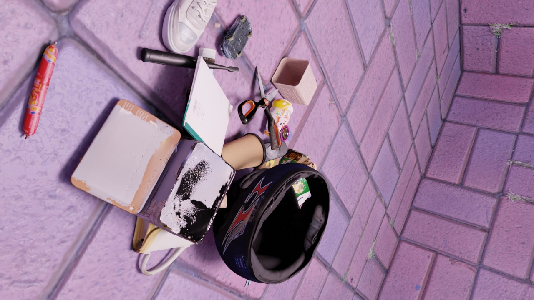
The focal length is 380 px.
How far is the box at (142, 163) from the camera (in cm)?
71.8
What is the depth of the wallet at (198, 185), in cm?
86.2
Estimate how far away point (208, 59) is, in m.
0.814
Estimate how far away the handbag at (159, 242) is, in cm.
84.7
